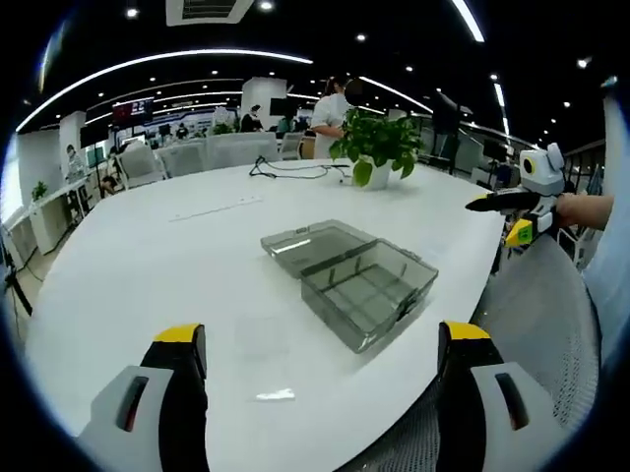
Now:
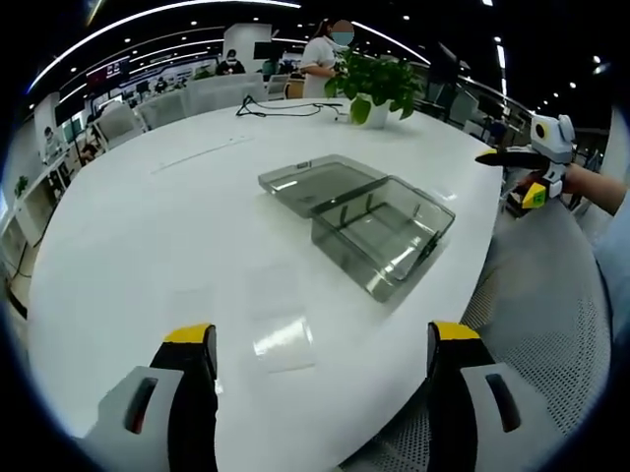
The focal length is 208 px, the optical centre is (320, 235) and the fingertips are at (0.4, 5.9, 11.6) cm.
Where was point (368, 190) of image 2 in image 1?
[357, 253]
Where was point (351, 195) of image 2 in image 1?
[340, 258]
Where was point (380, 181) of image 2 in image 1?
[369, 244]
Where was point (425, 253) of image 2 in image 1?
[404, 309]
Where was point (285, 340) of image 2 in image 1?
[269, 381]
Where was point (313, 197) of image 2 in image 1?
[307, 259]
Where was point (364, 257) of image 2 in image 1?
[343, 316]
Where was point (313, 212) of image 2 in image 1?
[302, 275]
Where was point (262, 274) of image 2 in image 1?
[255, 323]
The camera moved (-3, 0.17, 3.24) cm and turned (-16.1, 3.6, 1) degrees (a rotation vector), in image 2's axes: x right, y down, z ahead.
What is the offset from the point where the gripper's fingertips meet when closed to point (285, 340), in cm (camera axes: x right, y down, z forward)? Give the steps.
Same point in image 1: (269, 381)
Lens distortion: too large to triangulate
Estimated depth ~ 15.7 cm
Right of the camera ~ -2.9 cm
Down from the camera ~ 8.9 cm
Offset = (right, down, depth) - fingertips = (-2.9, 8.9, 15.7) - (0.4, 5.9, 11.6) = (-3.3, 3.0, 4.1) cm
Between the fingers? no
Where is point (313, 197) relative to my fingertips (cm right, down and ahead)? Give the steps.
Same point in image 1: (307, 259)
Lens distortion: small
Without the rotation = (307, 259) rotated by (16.1, -3.6, -1) degrees = (293, 200)
Shift in x = 293 - 313 = -20 px
Pixels from centre = 293 - 320 = -27 px
Depth = (focal length * move right - pixels from centre * move ahead) / shift = (208 * (-3) - (-27) * 3.24) / (-20) = (-624 - (-87.48)) / (-20) = -536.52 / (-20) = 26.8 cm
Right of the camera = (x - centre x) * depth / focal length = (313 - 320) * 26.8 / 208 = -0.9 cm
Down from the camera = (y - centre y) * depth / focal length = (197 - 235) * 26.8 / 208 = -4.9 cm
Offset = (right, down, depth) - fingertips = (-0.9, -4.9, 26.8) - (0.4, 5.9, 11.6) = (-1.3, -10.8, 15.2) cm
Between the fingers? no
